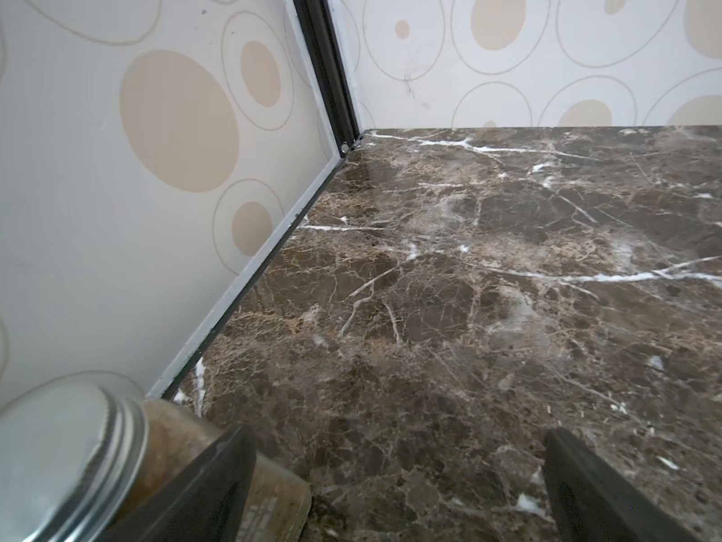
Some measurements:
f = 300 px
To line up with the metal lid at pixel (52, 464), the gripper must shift left.
